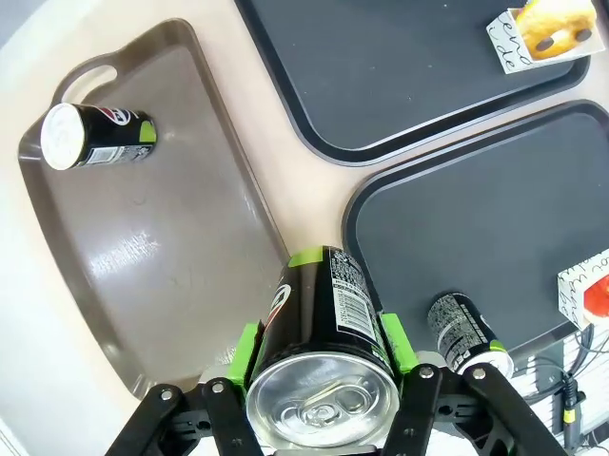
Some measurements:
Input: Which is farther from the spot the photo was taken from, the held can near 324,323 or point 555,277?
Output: Point 555,277
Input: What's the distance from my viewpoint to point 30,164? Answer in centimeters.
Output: Around 32.5 centimeters
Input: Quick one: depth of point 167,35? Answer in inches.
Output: Around 10.8 inches
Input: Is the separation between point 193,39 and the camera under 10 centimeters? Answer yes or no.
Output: No
